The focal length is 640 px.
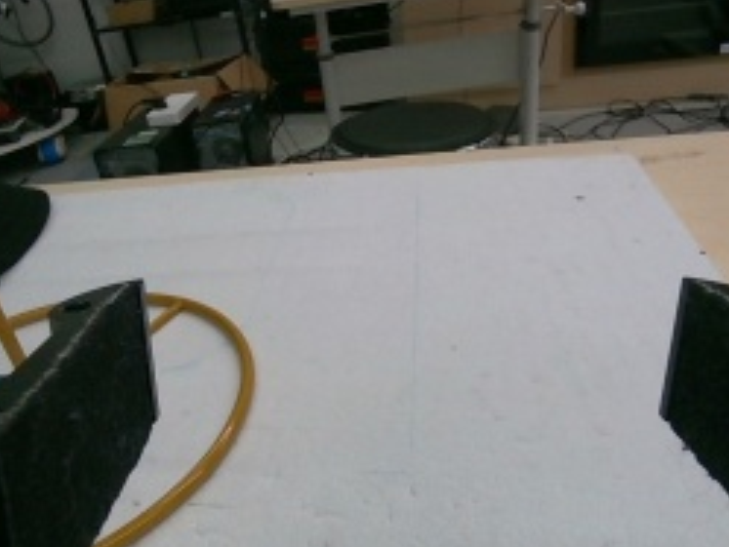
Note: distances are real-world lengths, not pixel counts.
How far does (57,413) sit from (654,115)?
272.8 centimetres

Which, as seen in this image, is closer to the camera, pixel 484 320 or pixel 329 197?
pixel 484 320

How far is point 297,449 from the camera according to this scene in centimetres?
21.6

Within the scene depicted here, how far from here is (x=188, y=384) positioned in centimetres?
25.2

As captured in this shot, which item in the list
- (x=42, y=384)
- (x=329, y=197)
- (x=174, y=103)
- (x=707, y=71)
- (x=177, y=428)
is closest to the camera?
(x=42, y=384)

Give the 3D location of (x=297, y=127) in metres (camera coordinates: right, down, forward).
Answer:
(-0.291, -0.629, 2.752)

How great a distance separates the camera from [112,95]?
2.618m

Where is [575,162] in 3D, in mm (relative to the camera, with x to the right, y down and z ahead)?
(133, -70, 409)

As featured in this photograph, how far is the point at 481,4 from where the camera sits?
2.398 meters

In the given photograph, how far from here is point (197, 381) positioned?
0.254 metres

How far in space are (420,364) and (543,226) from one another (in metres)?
0.128

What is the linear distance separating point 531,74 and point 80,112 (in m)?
2.281

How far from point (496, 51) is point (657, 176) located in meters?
1.636

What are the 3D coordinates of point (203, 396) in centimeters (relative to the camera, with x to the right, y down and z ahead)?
(-6.3, 4.8, 24.5)

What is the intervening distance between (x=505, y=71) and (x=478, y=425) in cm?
190.2

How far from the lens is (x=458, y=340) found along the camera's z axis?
0.851 ft

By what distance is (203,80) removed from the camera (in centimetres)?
254.4

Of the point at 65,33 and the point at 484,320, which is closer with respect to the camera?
the point at 484,320

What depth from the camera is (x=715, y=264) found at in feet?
1.040

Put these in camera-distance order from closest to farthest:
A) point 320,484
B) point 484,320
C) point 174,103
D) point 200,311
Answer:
point 320,484 < point 484,320 < point 200,311 < point 174,103

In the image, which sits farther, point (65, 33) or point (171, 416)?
point (65, 33)

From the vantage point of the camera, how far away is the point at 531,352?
0.814 ft

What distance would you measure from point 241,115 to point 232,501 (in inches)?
67.33
